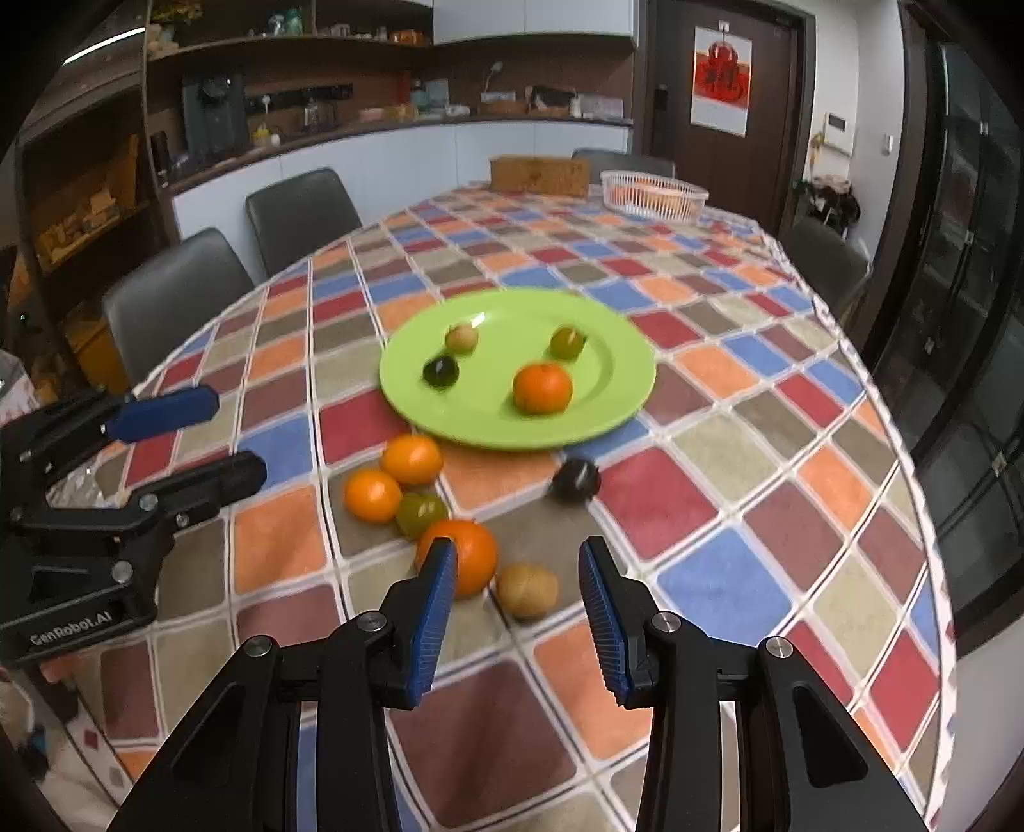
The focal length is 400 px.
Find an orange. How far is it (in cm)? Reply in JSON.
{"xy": [410, 457], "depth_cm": 22.1}
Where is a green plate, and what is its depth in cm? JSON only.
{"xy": [517, 322], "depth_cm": 36.3}
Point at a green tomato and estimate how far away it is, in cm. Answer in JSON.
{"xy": [417, 509], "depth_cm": 20.0}
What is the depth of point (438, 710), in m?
0.147
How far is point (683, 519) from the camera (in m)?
0.220
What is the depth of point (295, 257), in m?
0.918
